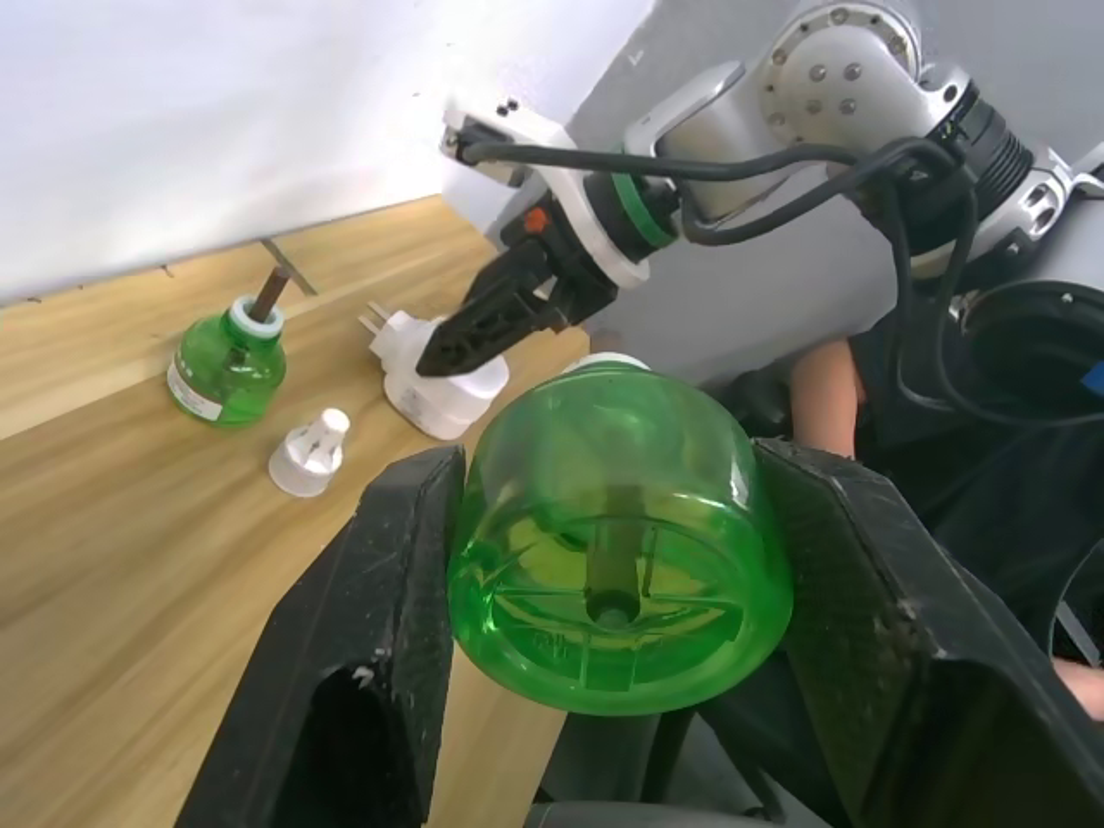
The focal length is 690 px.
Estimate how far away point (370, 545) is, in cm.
7.0
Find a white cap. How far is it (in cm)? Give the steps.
Location: (307, 456)
Opposite edges: (288, 433), (337, 469)
Span in pixels = √((337 - 288)² + (469 - 433)²) = 61 px
Actual span ≈ 2.6 cm
Depth = focal length × actual span / span in pixels = 690 × 2.6 / 61 = 29.4 cm
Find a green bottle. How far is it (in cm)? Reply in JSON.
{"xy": [618, 573], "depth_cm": 8.2}
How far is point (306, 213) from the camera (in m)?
0.432
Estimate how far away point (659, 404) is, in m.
0.093
